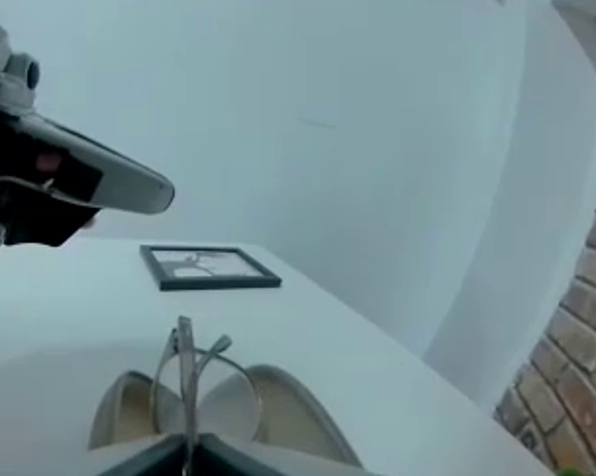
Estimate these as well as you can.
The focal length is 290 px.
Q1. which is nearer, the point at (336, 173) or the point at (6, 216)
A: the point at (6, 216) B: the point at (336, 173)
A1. A: the point at (6, 216)

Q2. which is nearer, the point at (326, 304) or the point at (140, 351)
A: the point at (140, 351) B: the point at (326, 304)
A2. A: the point at (140, 351)

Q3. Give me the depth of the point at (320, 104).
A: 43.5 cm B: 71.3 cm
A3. B: 71.3 cm

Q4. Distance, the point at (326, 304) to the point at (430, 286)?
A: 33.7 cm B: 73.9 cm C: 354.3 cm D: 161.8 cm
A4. A: 33.7 cm

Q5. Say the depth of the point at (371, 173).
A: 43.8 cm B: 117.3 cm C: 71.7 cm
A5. C: 71.7 cm

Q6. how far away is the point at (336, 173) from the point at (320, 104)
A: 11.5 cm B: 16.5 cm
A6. B: 16.5 cm

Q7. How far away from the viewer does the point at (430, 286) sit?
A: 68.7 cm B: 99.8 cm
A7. A: 68.7 cm

